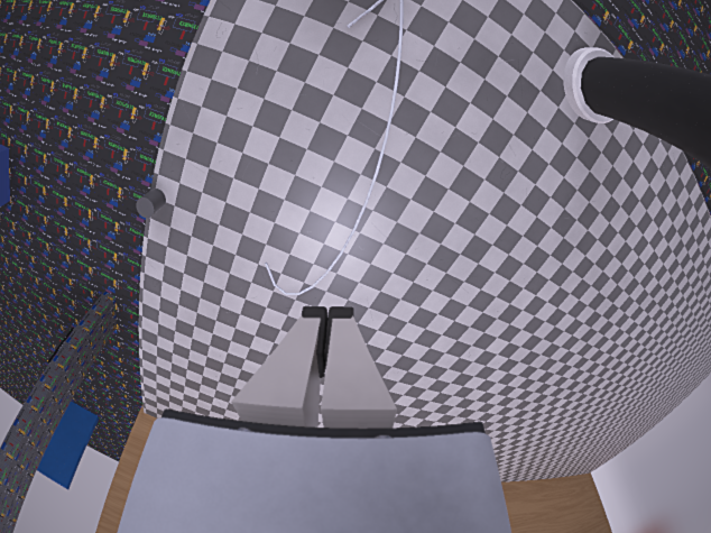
Prompt: Given the cap at 150,203 and the spot at pixel 603,274, return the one farther from the camera.
Response: spot at pixel 603,274

Prompt: How far apart are the spot at pixel 117,98 and the cap at 150,203 in real space, point to point? I need it in metres. Digits only.
Response: 0.969

Prompt: Judging by depth only, is the spot at pixel 238,337 nearer to the viewer than the spot at pixel 117,98?
Response: yes

Prompt: Could you estimate how far the spot at pixel 405,313 is from the camera? I need it in metres. Digits only.
Response: 0.427

Prompt: How far away from the viewer does the spot at pixel 467,100 sit? I need it in metres. Digits only.
Response: 0.280

